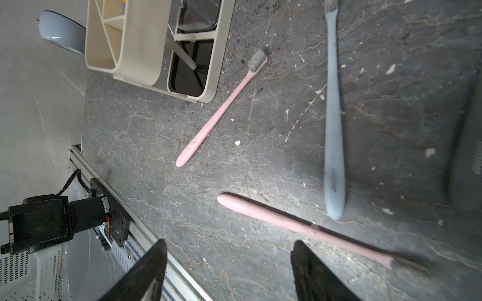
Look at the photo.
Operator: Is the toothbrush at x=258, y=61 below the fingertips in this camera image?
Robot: No.
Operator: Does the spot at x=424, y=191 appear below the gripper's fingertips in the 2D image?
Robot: No.
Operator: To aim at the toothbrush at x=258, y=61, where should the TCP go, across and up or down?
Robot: Roughly 1.0 inches to the right and 3.4 inches up.
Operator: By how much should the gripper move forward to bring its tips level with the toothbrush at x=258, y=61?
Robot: About 5.1 inches along the axis.
